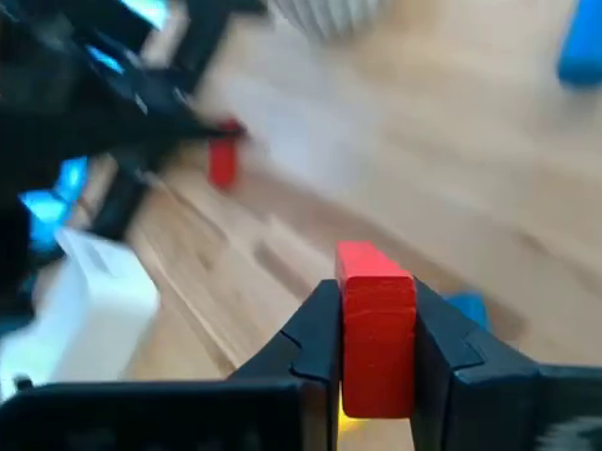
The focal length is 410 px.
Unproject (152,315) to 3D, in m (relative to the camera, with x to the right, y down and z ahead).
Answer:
(-0.166, 0.101, 0.464)

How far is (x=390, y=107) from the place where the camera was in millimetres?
330

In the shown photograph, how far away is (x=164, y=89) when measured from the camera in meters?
0.518

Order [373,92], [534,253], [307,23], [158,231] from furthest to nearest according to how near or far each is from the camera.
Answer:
[158,231]
[307,23]
[373,92]
[534,253]

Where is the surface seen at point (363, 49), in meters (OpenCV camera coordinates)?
(0.057, -0.158, 0.361)

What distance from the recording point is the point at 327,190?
35.2cm

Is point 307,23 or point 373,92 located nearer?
point 373,92

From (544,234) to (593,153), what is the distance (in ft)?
0.181

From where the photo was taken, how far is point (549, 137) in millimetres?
248

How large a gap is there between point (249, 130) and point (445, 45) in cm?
21.4

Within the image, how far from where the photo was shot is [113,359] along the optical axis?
45.9 centimetres

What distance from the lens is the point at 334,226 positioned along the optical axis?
33.9 cm

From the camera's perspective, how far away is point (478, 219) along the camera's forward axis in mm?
265

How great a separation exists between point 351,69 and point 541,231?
0.217 metres

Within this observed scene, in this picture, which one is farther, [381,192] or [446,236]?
[381,192]

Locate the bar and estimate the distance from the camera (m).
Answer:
(375, 328), 0.082 m

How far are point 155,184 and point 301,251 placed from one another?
27.0 cm

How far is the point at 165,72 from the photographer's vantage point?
0.527m
